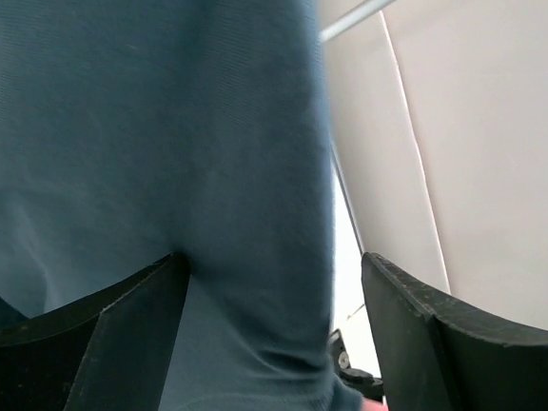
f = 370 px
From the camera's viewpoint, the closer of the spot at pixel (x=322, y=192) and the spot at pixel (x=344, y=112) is the spot at pixel (x=322, y=192).
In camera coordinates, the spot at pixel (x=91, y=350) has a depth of 7.8cm.
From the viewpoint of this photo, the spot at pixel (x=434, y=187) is 67.6cm away.
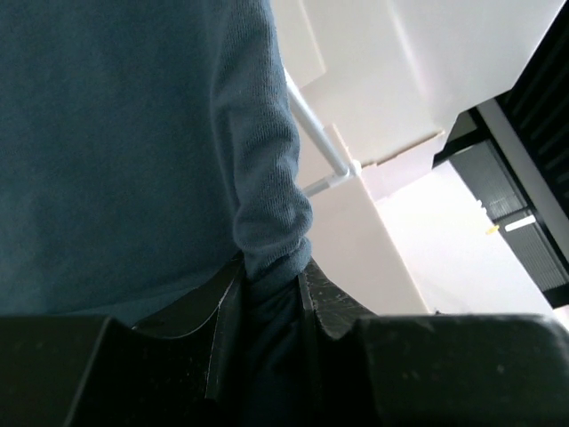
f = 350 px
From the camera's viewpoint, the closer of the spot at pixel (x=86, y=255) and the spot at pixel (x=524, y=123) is the spot at pixel (x=86, y=255).
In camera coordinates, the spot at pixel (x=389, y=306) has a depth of 69.9cm.
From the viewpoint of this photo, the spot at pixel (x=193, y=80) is 14.3cm away.
